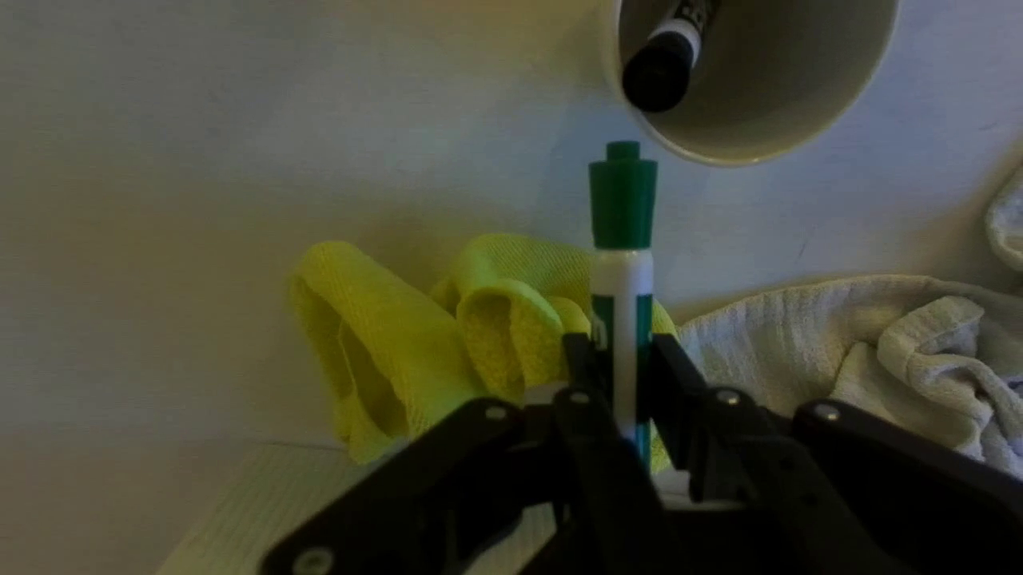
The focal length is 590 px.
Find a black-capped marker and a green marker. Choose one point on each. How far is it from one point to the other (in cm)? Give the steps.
Black-capped marker: at (659, 76), depth ≈ 16.0 cm
Green marker: at (623, 204), depth ≈ 15.0 cm
Difference across the image ≈ 3.8 cm
Depth difference = 16.0 - 15.0 = 1.0 cm
Straight-line distance = sqrt(difference across the image^2 + depth difference^2) = sqrt(3.8^2 + 1.0^2) = 3.9 cm
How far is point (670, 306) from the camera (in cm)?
31.4
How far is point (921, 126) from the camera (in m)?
0.279
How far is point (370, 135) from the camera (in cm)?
28.1
